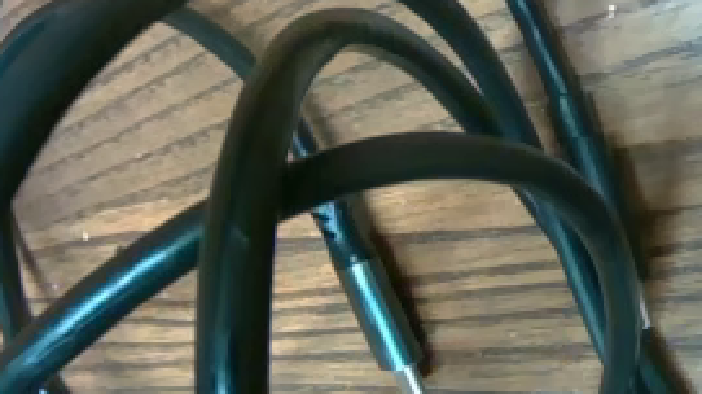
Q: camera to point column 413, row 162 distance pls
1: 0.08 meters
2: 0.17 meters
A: 1
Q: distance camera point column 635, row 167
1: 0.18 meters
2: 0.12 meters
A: 2
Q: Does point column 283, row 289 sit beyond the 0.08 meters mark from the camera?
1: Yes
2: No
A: 1
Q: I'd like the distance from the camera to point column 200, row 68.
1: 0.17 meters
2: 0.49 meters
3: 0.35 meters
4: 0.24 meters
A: 1
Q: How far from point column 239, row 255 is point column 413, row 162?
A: 0.02 meters
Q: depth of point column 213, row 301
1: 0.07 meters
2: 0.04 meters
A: 1
